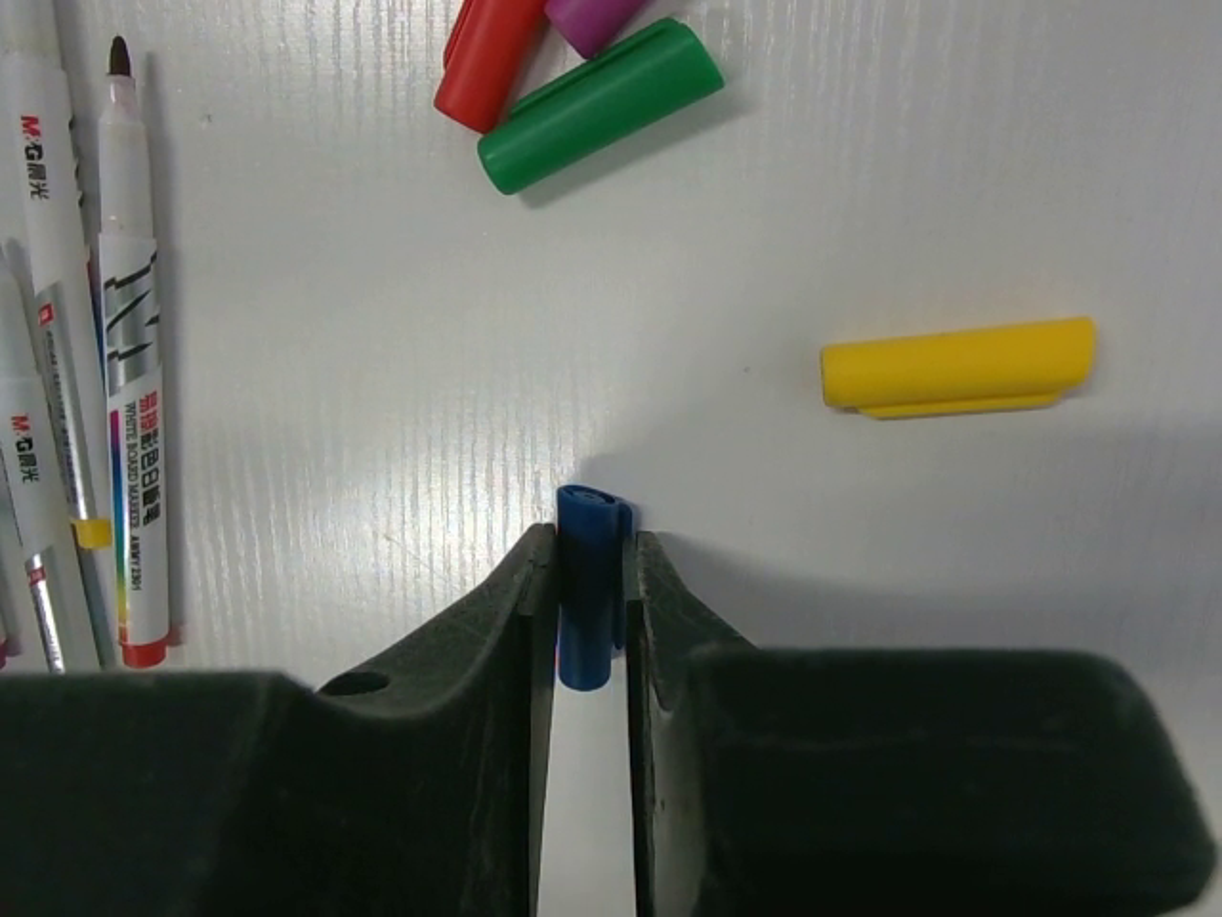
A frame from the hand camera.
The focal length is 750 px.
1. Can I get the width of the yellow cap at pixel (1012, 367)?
about 0.014 m
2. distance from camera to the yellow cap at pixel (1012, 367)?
about 0.120 m
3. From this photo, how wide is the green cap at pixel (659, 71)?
about 0.014 m
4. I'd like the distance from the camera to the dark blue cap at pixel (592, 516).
about 0.142 m
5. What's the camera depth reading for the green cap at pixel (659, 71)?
about 0.118 m
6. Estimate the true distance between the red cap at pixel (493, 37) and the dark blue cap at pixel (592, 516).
about 0.084 m
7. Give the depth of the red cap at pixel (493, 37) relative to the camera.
about 0.122 m
